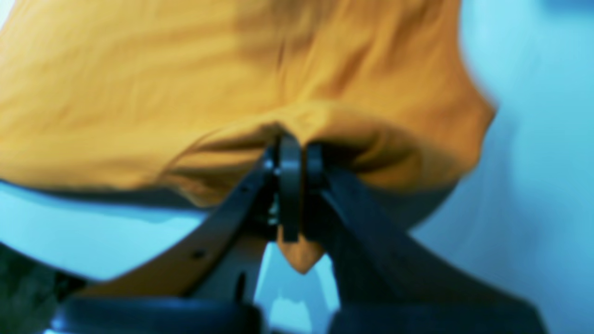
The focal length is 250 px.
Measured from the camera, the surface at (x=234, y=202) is 7.8 cm away.
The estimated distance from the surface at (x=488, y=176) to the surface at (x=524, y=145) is 2.7 cm.
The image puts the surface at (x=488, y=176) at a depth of 15.3 cm.
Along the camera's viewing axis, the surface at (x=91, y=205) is 23.4 cm out.
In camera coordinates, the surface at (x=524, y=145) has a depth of 14.9 cm.
